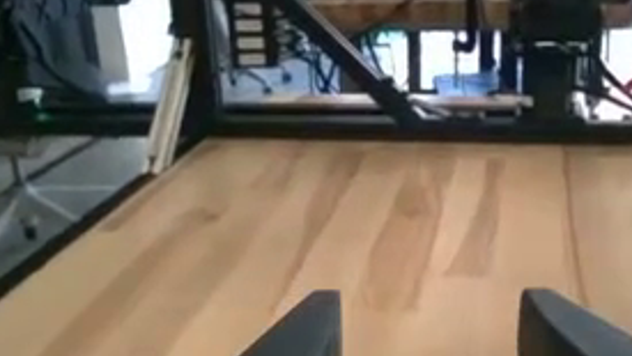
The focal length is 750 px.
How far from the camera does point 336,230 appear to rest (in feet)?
1.870

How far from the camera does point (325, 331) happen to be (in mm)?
87

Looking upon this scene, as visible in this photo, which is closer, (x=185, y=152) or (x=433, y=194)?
(x=433, y=194)

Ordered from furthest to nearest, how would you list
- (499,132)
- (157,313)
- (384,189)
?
(499,132) > (384,189) > (157,313)

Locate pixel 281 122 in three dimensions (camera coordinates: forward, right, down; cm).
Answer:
(79.6, -3.4, -5.7)

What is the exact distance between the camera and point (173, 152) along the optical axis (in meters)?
0.754

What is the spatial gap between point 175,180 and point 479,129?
299mm

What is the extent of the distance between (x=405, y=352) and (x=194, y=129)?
0.464 metres

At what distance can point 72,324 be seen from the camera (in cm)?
46.9

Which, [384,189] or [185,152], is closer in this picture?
[384,189]

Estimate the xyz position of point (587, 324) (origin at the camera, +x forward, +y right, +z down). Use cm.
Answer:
(8.9, 3.4, 1.8)

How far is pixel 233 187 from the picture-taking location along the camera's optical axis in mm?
678

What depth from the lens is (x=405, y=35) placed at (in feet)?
5.990

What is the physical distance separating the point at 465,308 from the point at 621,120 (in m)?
0.368

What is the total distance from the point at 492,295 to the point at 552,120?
1.044 ft

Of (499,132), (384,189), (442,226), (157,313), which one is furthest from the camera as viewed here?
(499,132)

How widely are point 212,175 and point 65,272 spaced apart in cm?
19.9

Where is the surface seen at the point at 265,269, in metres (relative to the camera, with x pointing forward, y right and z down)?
(0.518, -0.034, 0.064)

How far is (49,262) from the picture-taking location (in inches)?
21.91

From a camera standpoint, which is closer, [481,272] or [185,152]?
[481,272]

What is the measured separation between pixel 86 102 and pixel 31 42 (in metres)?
0.093

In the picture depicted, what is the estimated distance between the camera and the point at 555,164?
667 mm

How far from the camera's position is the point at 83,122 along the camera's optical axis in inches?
34.22
